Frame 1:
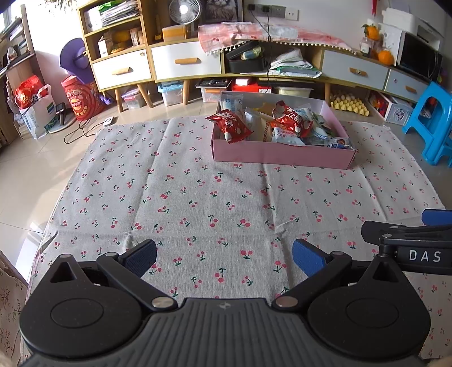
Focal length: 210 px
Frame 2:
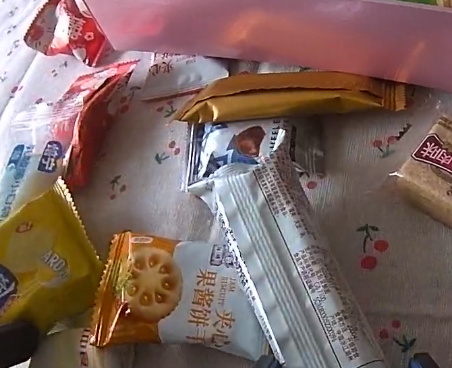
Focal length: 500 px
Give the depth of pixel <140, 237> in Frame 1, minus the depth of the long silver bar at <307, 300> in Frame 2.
115 millimetres
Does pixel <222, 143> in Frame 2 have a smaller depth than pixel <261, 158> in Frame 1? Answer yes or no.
yes
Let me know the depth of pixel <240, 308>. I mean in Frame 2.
around 178 millimetres
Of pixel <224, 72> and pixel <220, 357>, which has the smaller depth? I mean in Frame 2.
pixel <220, 357>
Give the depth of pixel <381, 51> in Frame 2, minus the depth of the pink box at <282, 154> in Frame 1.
-129 millimetres
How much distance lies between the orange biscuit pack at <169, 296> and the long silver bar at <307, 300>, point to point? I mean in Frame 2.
around 57 millimetres
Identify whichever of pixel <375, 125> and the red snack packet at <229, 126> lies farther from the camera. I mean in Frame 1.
pixel <375, 125>
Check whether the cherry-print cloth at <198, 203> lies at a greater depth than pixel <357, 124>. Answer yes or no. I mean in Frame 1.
no
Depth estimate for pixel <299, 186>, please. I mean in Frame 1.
around 317 millimetres
